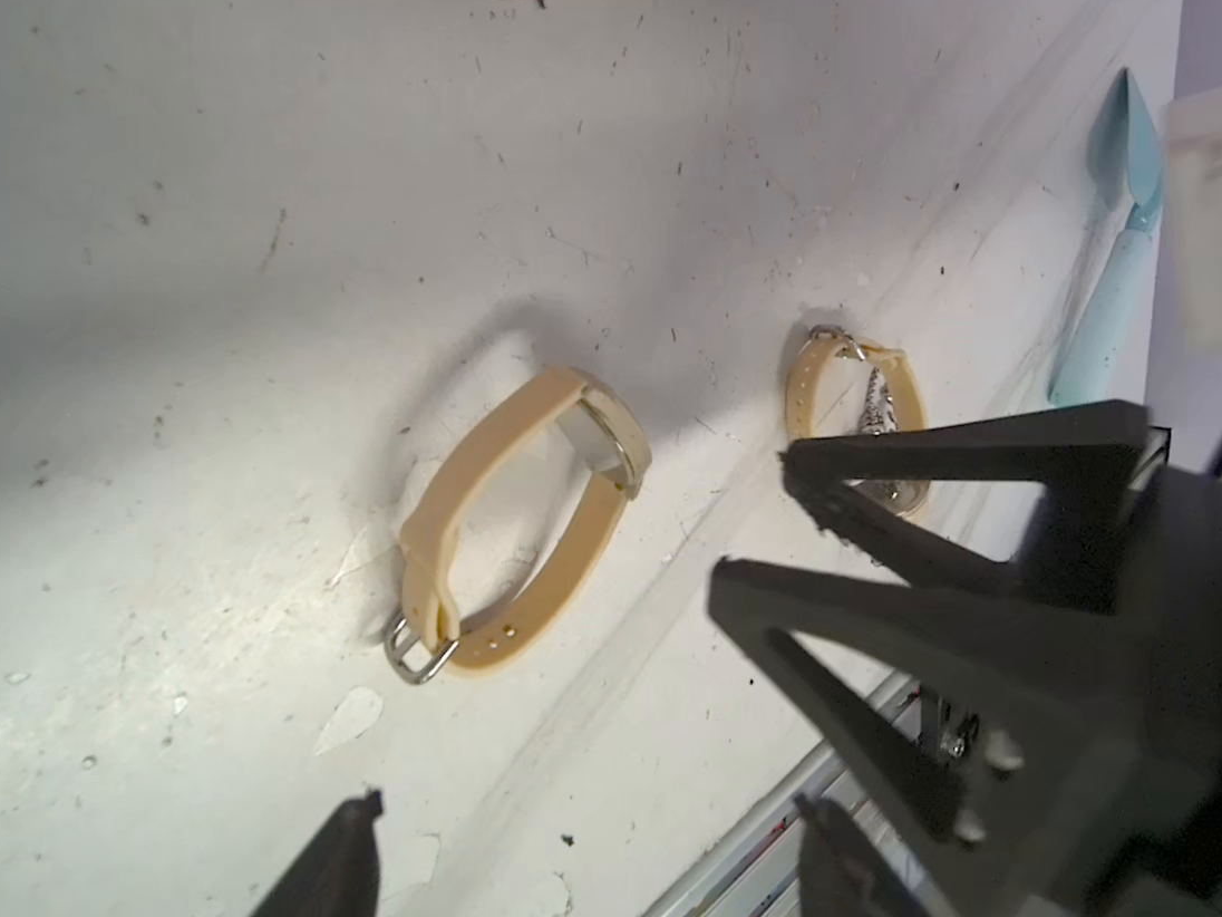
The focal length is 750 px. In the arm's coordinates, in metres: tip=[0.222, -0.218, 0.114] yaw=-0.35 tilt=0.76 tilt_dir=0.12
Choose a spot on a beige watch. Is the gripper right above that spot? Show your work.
Beige watch: pixel (568, 401)
Spot straight below the gripper: (318, 604)
Gap right in the picture ≈ 0.049 m
Gap up in the picture ≈ 0.041 m
Picture right, in the arm's axes = (cos(yaw), sin(yaw)) = (cos(-0.35), sin(-0.35)) = (0.939, -0.343)
Picture up, in the arm's axes = (-sin(yaw), cos(yaw)) = (0.343, 0.939)
Move = gap right × picture right + gap up × picture up = 0.049 × (0.939, -0.343) + 0.041 × (0.343, 0.939) = (0.060, 0.022) m
Goal = tip + move = (0.222, -0.218) + (0.060, 0.022) = (0.282, -0.196) m
Distance to move = √(0.060² + 0.022²) = 0.064 m
Lined up (within 0.02 m)? 0.064 ≥ 0.02, so no
